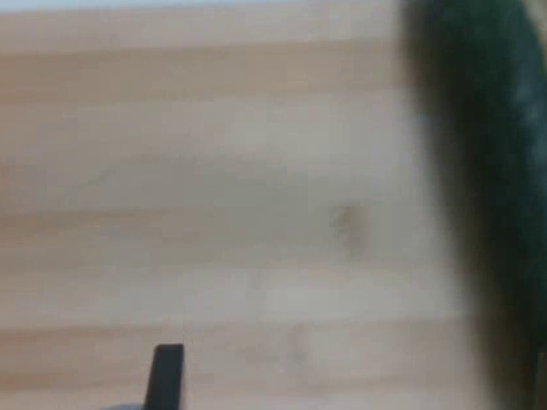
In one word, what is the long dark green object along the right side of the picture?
Cucumber

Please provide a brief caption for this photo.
Cucumber on a wooden surface

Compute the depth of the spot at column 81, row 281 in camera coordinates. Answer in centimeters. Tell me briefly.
Approximately 30.8 centimeters.

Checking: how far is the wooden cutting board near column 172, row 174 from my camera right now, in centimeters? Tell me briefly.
Approximately 31.9 centimeters.

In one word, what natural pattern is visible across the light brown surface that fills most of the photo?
Grain

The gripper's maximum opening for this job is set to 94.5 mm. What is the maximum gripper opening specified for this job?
94.5 mm

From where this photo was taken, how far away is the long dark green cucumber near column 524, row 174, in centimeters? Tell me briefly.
I'd say 28.8 centimeters.

